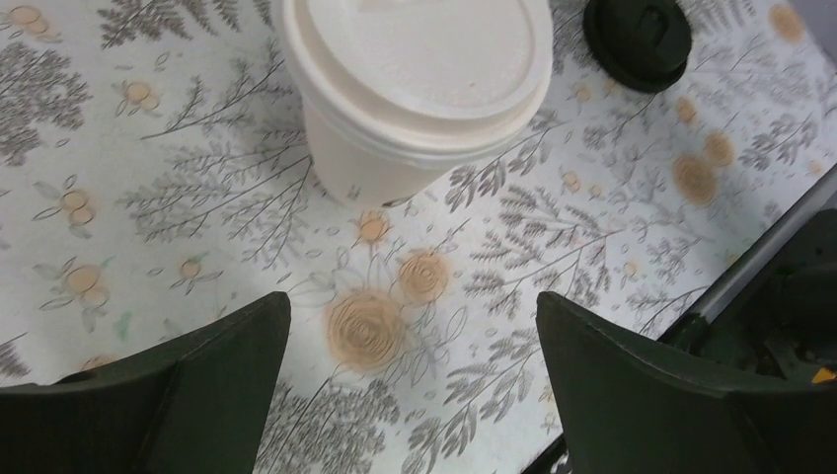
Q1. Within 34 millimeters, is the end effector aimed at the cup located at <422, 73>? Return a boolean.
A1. False

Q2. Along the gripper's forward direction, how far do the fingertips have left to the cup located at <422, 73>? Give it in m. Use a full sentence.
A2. For the fingertips to be even with the cup located at <422, 73>, the arm must advance 0.032 meters.

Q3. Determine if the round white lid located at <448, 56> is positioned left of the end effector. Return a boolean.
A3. False

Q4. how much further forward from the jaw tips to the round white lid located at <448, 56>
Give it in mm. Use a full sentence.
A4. The remaining forward travel before the fingers are even with the round white lid located at <448, 56> is 39 millimeters.

